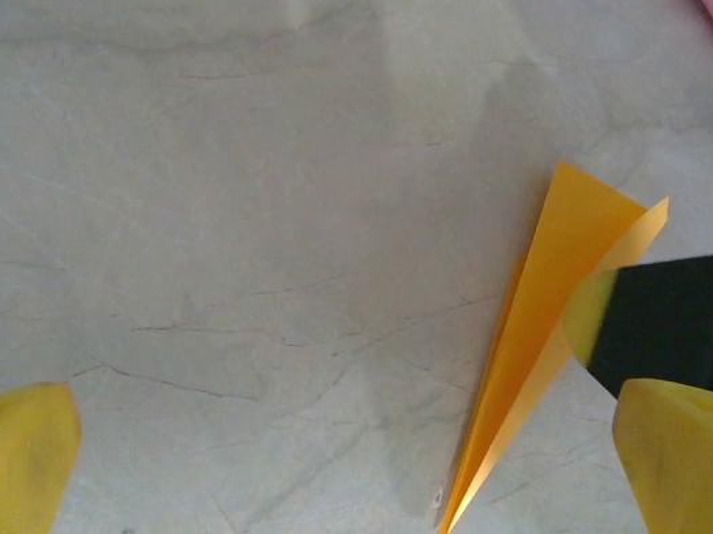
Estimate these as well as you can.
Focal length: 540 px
sideways offset the orange-yellow paper seen at (590, 228) vs gripper
Report lengths in centimeters.
13.7 cm to the right.
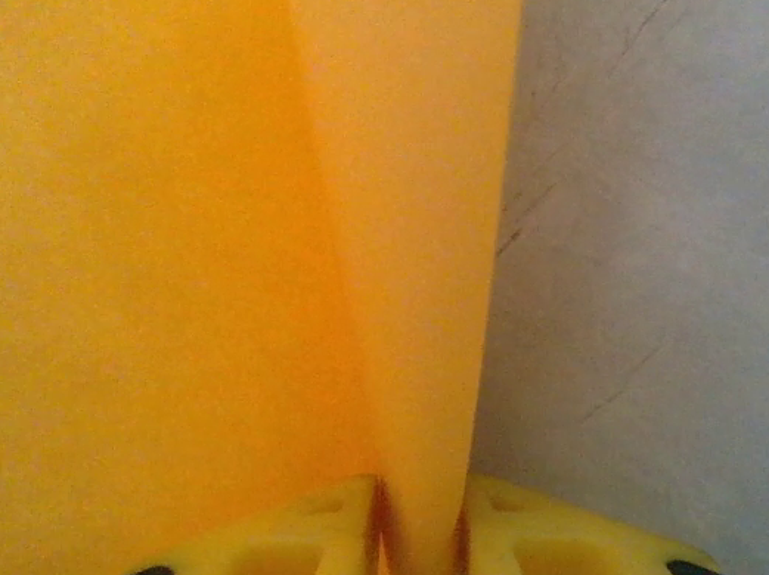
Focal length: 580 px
sideways offset the orange-yellow paper seen at (201, 305) vs gripper
Report lengths in centimeters.
3.7 cm to the left.
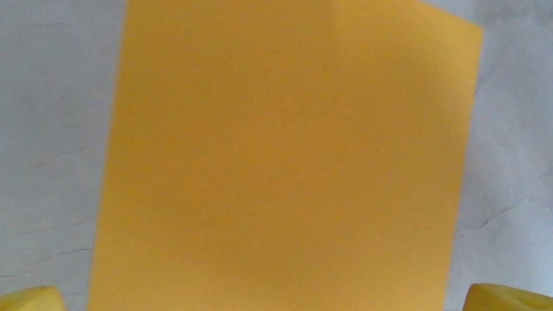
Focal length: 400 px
sideways offset the paper seen at (293, 102) vs gripper
Report lengths in centimeters.
1.4 cm to the right.
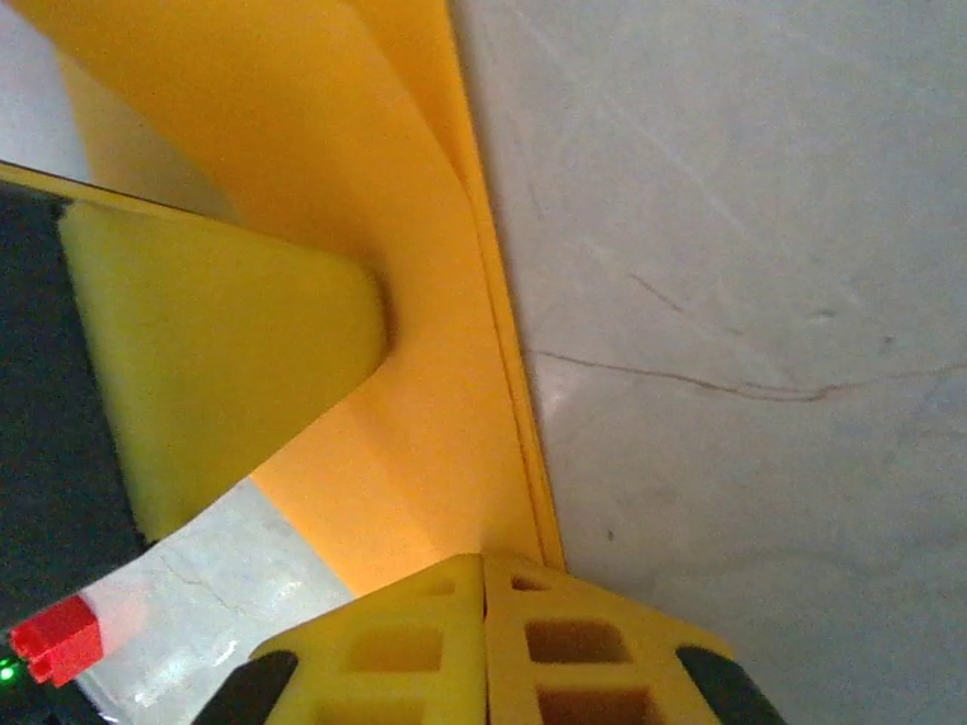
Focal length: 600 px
sideways offset the red block seen at (58, 641) vs gripper
Report lengths in centimeters.
17.5 cm to the left.
